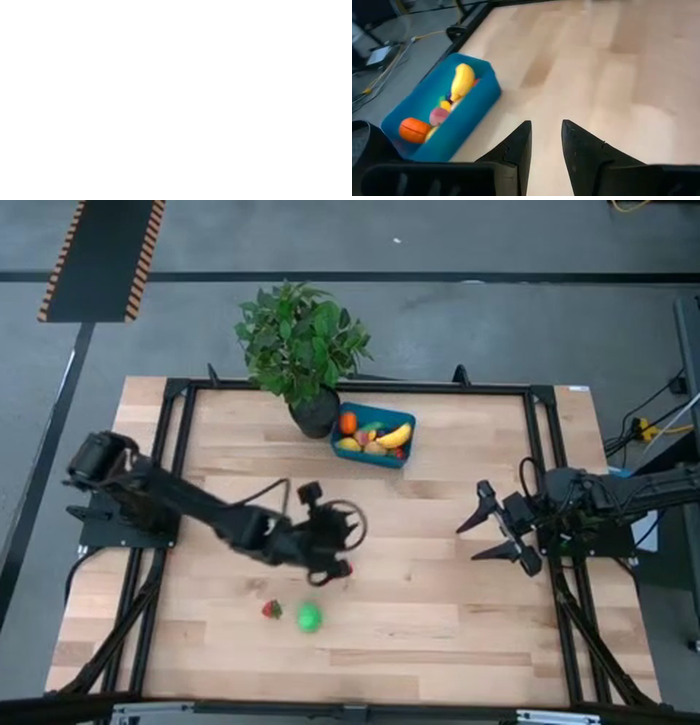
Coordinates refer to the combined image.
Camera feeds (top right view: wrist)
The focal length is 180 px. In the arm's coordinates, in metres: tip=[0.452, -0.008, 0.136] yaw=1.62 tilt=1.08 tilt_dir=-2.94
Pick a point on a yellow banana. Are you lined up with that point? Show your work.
Yellow banana: at (462, 79)
Where the gripper would land if lowered vertically: (567, 188)
Error right in the image ≈ -0.153 m
Error up in the image ≈ 0.170 m
Image right, in the arm's axes = (cos(yaw), sin(yaw)) = (cos(1.62), sin(1.62)) = (-0.049, 0.999)
Image up, in the arm's axes = (-sin(yaw), cos(yaw)) = (-0.999, -0.049)
Move = error right · image right + error up · image up = -0.153 · (-0.049, 0.999) + 0.170 · (-0.999, -0.049) = (-0.162, -0.161) m
New position = tip + move = (0.452, -0.008) + (-0.162, -0.161) = (0.290, -0.169) m
Length of the move = √((-0.162)² + (-0.161)²) = 0.228 m
Lined up (within 0.02 m)? 0.228 ≥ 0.02, so no
